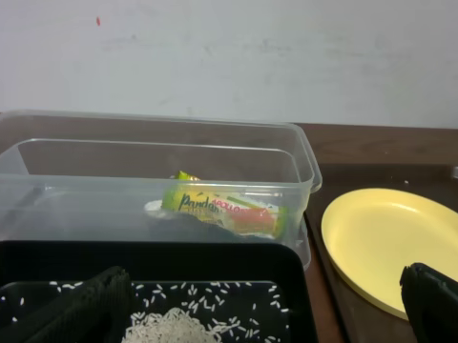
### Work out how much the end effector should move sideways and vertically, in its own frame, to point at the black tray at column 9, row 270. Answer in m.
left 0.214 meters; down 0.115 meters

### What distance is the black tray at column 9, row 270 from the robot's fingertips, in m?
0.273 meters

